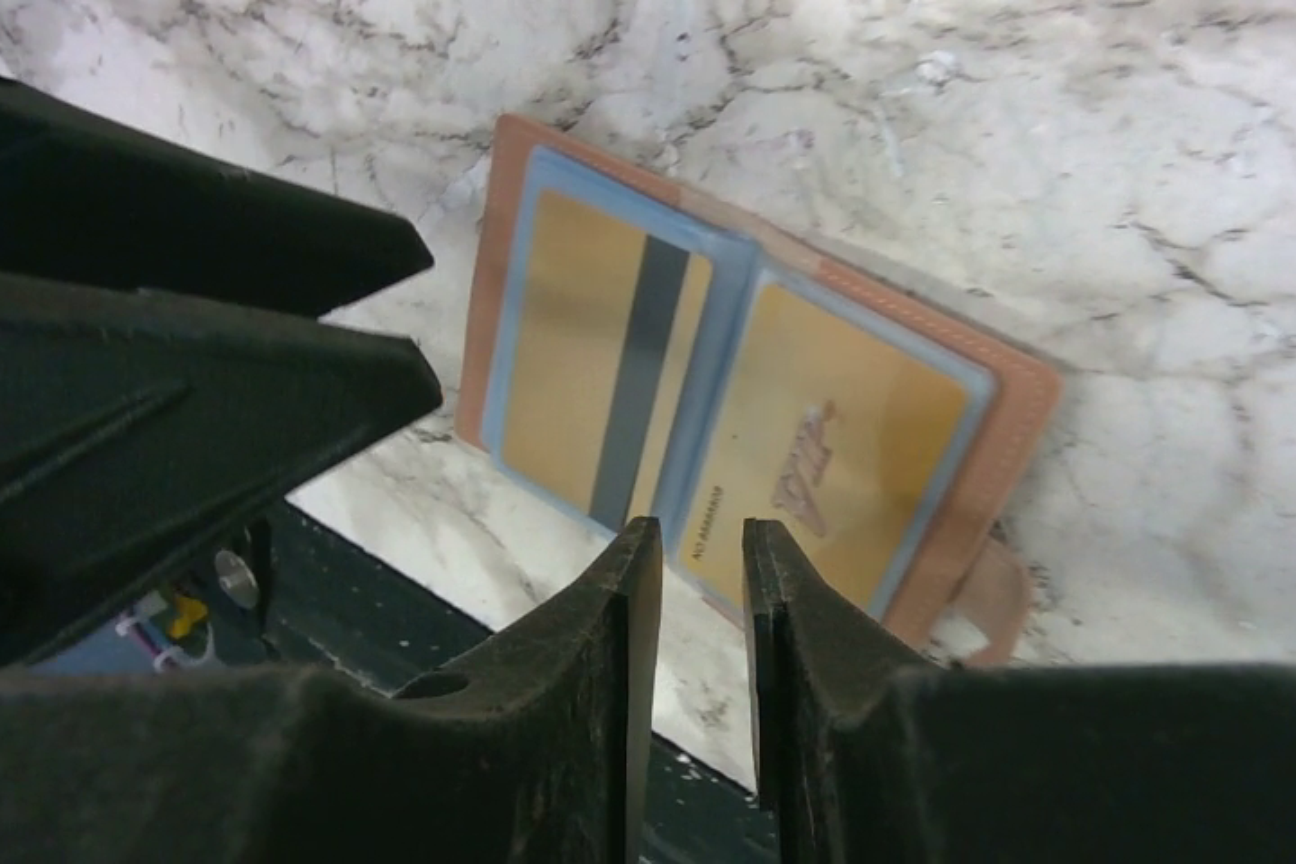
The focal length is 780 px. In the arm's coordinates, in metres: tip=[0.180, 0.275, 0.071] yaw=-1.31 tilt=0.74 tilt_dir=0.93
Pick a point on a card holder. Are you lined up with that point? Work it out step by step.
Card holder: pixel (710, 382)
Going straight down, the gripper lands at: (806, 459)
Offset right in the picture ≈ -0.026 m
Offset up in the picture ≈ 0.016 m
Picture right, in the arm's axes = (cos(yaw), sin(yaw)) = (cos(-1.31), sin(-1.31)) = (0.258, -0.966)
Picture up, in the arm's axes = (-sin(yaw), cos(yaw)) = (0.966, 0.258)
Move = offset right × picture right + offset up × picture up = -0.026 × (0.258, -0.966) + 0.016 × (0.966, 0.258) = (0.009, 0.029) m
New position = tip + move = (0.180, 0.275) + (0.009, 0.029) = (0.189, 0.304) m
Length of the move = √(0.009² + 0.029²) = 0.030 m
Lined up (within 0.02 m)? 0.030 ≥ 0.02, so no
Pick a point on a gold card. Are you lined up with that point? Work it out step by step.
Gold card: pixel (843, 413)
Going straight down, the gripper lands at: (806, 459)
Offset right in the picture ≈ 0.009 m
Offset up in the picture ≈ 0.013 m
Picture right, in the arm's axes = (cos(yaw), sin(yaw)) = (cos(-1.31), sin(-1.31)) = (0.258, -0.966)
Picture up, in the arm's axes = (-sin(yaw), cos(yaw)) = (0.966, 0.258)
Move = offset right × picture right + offset up × picture up = 0.009 × (0.258, -0.966) + 0.013 × (0.966, 0.258) = (0.015, -0.005) m
New position = tip + move = (0.180, 0.275) + (0.015, -0.005) = (0.195, 0.270) m
Length of the move = √(0.015² + (-0.005)²) = 0.016 m
Lined up (within 0.02 m)? 0.016 < 0.02, so yes
